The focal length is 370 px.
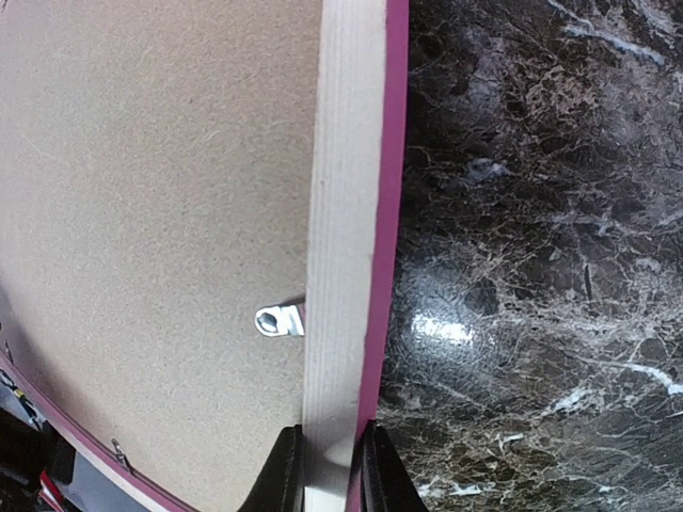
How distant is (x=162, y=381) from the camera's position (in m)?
0.14

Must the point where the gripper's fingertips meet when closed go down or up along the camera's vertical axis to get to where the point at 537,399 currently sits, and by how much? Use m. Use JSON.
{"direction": "down", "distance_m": 0.020}

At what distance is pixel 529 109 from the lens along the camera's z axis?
0.12 metres

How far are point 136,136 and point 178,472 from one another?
0.16m

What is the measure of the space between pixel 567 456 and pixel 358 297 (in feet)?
0.62

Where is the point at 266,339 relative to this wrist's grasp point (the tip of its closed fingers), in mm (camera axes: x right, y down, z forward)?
(-22, -25, 22)

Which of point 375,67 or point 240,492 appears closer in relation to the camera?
point 375,67

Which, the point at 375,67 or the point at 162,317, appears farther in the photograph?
the point at 162,317

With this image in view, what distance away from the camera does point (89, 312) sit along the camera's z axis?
157mm

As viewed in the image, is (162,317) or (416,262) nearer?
(162,317)

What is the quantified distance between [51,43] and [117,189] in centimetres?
11.5

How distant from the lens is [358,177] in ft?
0.22

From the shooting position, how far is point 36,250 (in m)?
0.17

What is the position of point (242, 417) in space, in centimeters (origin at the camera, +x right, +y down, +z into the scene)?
(-3.4, 6.1, 12.8)

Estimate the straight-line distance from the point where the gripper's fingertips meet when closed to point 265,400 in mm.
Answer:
37

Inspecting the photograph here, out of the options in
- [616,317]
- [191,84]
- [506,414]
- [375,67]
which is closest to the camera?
[375,67]

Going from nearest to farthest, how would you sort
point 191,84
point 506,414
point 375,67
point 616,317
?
point 375,67, point 191,84, point 616,317, point 506,414

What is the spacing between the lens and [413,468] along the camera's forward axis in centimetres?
19.2

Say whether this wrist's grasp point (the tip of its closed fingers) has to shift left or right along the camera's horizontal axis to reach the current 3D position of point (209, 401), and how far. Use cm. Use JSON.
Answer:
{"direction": "left", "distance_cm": 4.9}

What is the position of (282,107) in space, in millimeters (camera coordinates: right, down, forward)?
(-14, -43, 99)

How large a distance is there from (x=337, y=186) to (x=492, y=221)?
94 millimetres

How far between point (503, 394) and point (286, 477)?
5.23 inches

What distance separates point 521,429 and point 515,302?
7.7 cm

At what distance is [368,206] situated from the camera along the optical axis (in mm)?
68

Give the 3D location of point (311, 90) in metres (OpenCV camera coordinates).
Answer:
(-0.006, -0.046, 0.095)

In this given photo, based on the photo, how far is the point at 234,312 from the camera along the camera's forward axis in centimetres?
11.8

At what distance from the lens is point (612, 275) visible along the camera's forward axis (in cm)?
12.7
